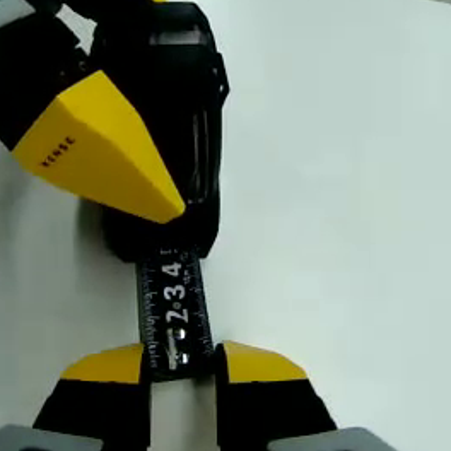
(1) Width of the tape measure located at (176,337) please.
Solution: It measures about 2.4 cm.
